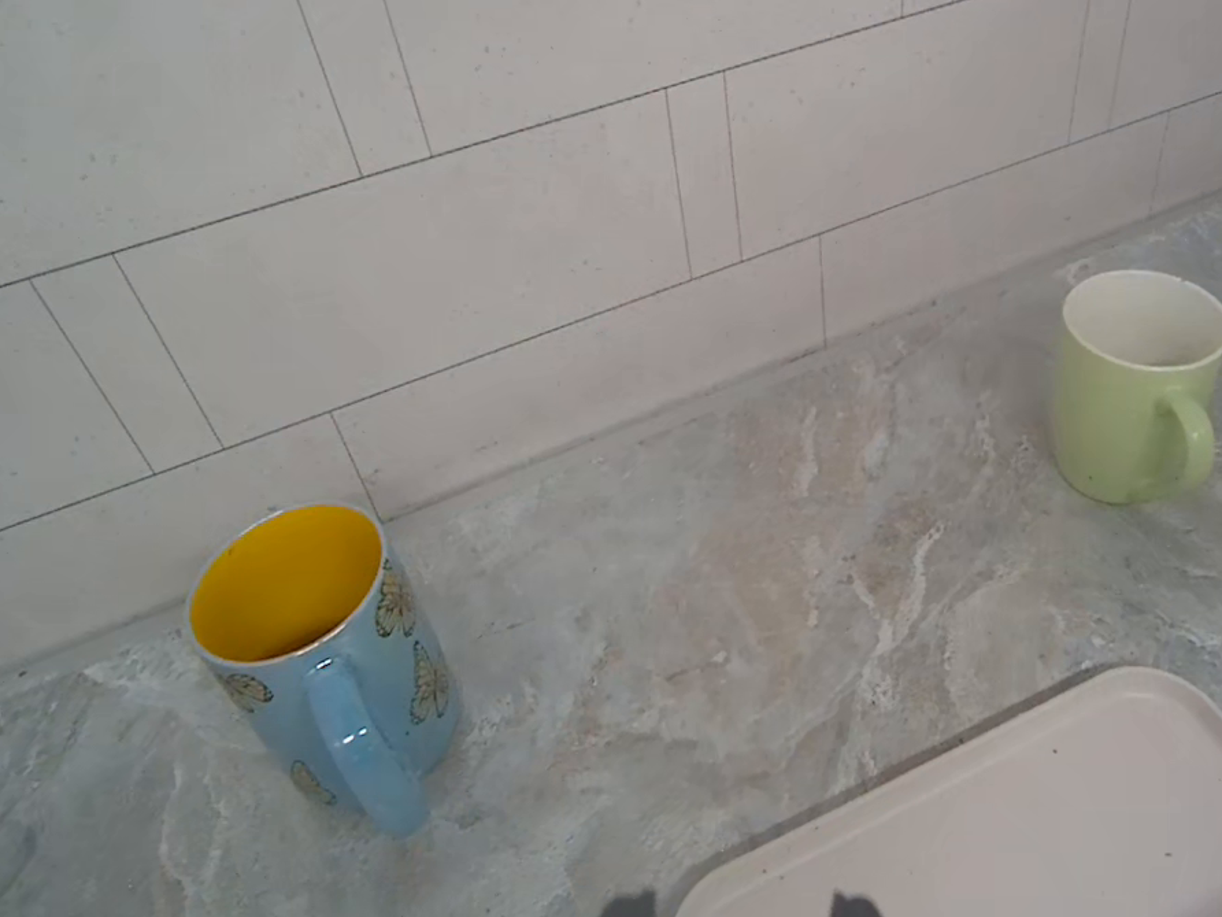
If this photo were flipped left to right, which half would the handle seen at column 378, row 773 appear in, right or left?
Answer: Right
With columns numbered from the right edge, is the column shift that would bring the handle to the centre negative or positive?
Answer: Negative
